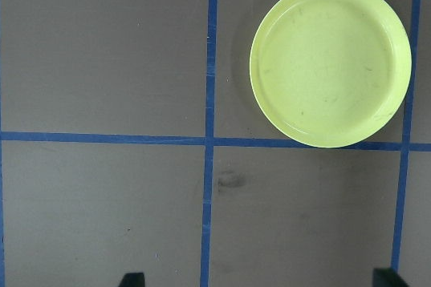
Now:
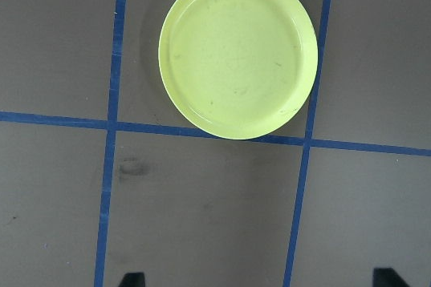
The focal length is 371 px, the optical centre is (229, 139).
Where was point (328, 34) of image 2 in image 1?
[420, 33]
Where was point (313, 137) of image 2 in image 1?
[411, 141]
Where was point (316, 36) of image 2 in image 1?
[408, 37]
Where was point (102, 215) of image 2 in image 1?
[204, 226]
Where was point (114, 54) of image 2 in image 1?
[208, 75]
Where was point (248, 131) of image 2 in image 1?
[341, 138]
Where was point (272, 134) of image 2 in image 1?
[367, 140]
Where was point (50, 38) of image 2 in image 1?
[152, 66]
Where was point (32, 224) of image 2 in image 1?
[144, 236]
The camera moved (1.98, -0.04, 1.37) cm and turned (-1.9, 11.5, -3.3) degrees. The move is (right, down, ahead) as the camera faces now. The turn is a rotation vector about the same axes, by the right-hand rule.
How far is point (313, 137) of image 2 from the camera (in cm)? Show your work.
Match in image 1: (411, 141)
Lens distortion: small
Without the rotation = (411, 141) rotated by (1.9, -11.5, 3.3) degrees = (326, 137)
Parallax in x = 326 - 313 = 13 px
Pixels from centre = 326 - 229 = 97 px
Depth = (focal length × move right - pixels from centre × move ahead) / parallax = (371 × 1.98 - 97 × 1.37) / 13 = (734.58 - 132.89) / 13 = 601.69 / 13 = 46.3 cm
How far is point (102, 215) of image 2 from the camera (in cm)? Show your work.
Match in image 1: (204, 226)
Lens distortion: small
Without the rotation = (204, 226) rotated by (1.9, -11.5, 3.3) degrees = (123, 212)
Parallax in x = 123 - 102 = 21 px
Pixels from centre = 123 - 229 = -106 px
Depth = (focal length × move right - pixels from centre × move ahead) / parallax = (371 × 1.98 - (-106) × 1.37) / 21 = (734.58 - (-145.22)) / 21 = 879.8 / 21 = 41.9 cm
